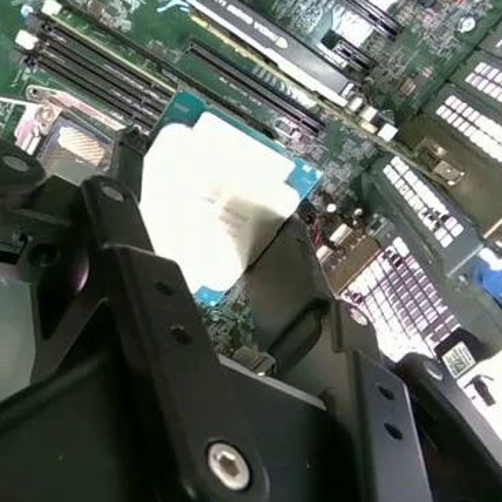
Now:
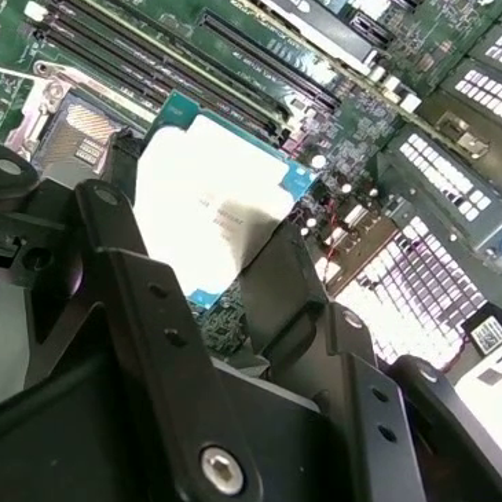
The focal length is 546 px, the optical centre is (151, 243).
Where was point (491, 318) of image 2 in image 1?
[461, 343]
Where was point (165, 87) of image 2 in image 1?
[154, 110]
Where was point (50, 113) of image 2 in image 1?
[42, 135]
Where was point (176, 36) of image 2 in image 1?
[164, 62]
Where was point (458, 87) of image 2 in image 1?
[439, 112]
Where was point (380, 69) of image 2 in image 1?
[358, 99]
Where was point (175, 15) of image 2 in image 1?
[162, 42]
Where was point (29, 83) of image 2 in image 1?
[21, 107]
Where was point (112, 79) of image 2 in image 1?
[101, 103]
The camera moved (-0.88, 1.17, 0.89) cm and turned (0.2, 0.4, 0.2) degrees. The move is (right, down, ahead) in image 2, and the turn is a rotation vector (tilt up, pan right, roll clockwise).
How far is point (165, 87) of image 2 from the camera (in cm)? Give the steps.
In image 1: (154, 110)
Lens distortion: small
Corrected for the turn = (154, 110) rotated by (-0.2, -0.4, -0.2) degrees = (150, 112)
Shift in y = 112 − 87 = 25 px
Pixels from centre = 112 − 243 = -131 px
Depth = (focal length × move down − pixels from centre × move ahead) ÷ shift = (546 × 1.17 − (-131) × 0.89) ÷ 25 = (638.82 − (-116.59)) ÷ 25 = 755.41 ÷ 25 = 30.2 cm
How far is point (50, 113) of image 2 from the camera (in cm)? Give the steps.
In image 1: (42, 135)
Lens distortion: small
Corrected for the turn = (42, 135) rotated by (-0.2, -0.4, -0.2) degrees = (38, 137)
Shift in y = 137 − 113 = 24 px
Pixels from centre = 137 − 243 = -106 px
Depth = (focal length × move down − pixels from centre × move ahead) ÷ shift = (546 × 1.17 − (-106) × 0.89) ÷ 24 = (638.82 − (-94.34)) ÷ 24 = 733.16 ÷ 24 = 30.5 cm
